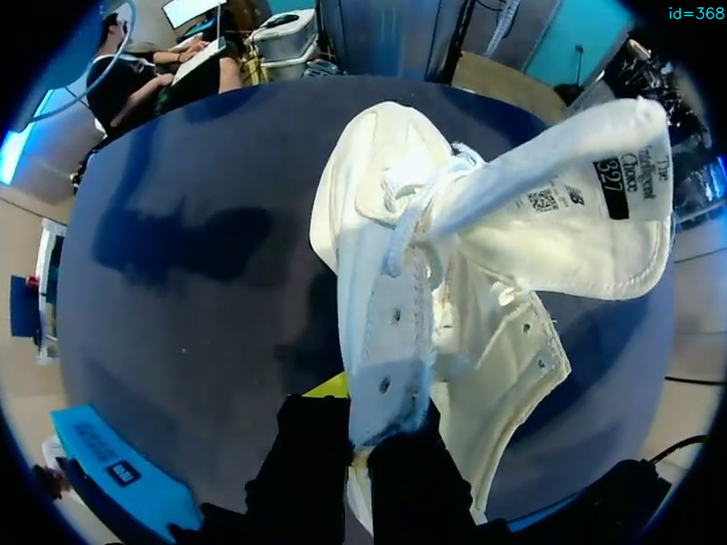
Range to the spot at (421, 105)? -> The estimated depth of the spot at (421, 105) from the camera is 25.6 centimeters.
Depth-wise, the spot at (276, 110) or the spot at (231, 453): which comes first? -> Of the spot at (276, 110) and the spot at (231, 453), the one in front from the camera's view is the spot at (231, 453).
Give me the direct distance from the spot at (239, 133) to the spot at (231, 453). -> The 3D distance between the spot at (239, 133) and the spot at (231, 453) comes to 40.6 centimeters.
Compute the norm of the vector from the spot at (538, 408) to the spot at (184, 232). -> The estimated distance from the spot at (184, 232) to the spot at (538, 408) is 47.4 centimeters.
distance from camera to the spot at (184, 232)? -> The camera is separated from the spot at (184, 232) by 23.9 centimeters.
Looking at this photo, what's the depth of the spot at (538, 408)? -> From the viewpoint of this photo, the spot at (538, 408) is 19.3 centimeters away.
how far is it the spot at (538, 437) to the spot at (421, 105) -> Going straight from the spot at (538, 437) to the spot at (421, 105) covers 44.6 centimeters.
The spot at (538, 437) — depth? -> In camera coordinates, the spot at (538, 437) has a depth of 18.5 centimeters.
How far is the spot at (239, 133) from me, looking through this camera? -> In camera coordinates, the spot at (239, 133) has a depth of 25.8 centimeters.
